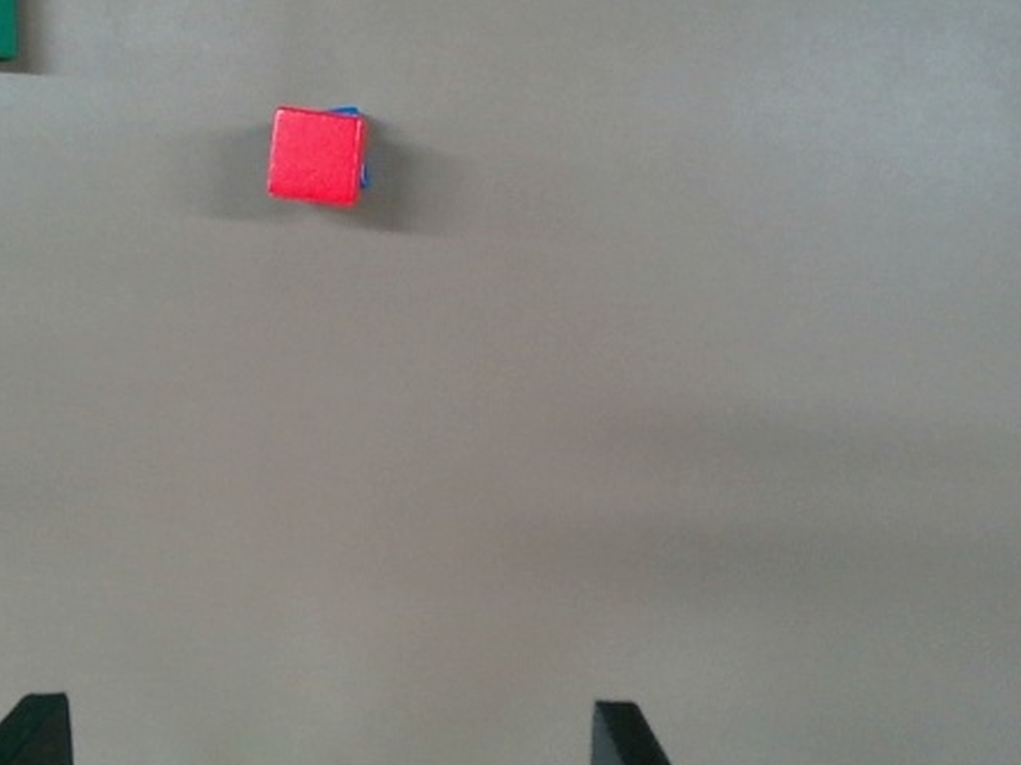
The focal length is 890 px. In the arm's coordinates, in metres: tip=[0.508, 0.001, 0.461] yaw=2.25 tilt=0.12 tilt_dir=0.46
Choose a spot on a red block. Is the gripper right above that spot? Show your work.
Red block: at (317, 154)
Where the gripper would land: (394, 332)
Offset right in the image ≈ -0.040 m
Offset up in the image ≈ 0.116 m
Image right, in the arm's axes = (cos(yaw), sin(yaw)) = (cos(2.25), sin(2.25)) = (-0.628, 0.778)
Image up, in the arm's axes = (-sin(yaw), cos(yaw)) = (-0.778, -0.628)
Move = offset right * image right + offset up * image up = -0.040 * (-0.628, 0.778) + 0.116 * (-0.778, -0.628) = (-0.065, -0.104) m
New position = tip + move = (0.508, 0.001) + (-0.065, -0.104) = (0.443, -0.103) m
Length of the move = sqrt((-0.065)^2 + (-0.104)^2) = 0.123 m
Lined up (within 0.02 m)? 0.123 >= 0.02, so no
